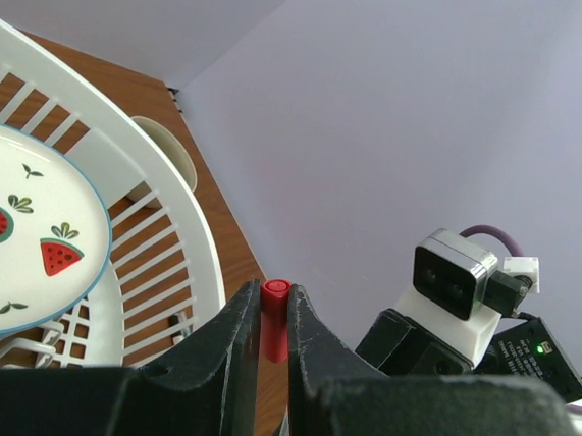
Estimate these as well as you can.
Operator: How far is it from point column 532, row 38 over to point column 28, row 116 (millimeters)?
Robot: 774
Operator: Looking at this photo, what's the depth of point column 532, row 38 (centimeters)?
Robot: 65.6
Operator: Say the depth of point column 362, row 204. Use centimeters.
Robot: 79.1
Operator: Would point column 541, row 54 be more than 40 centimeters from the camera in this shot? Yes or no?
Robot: yes
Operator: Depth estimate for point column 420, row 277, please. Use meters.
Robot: 0.239
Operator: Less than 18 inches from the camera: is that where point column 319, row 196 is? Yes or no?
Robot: no
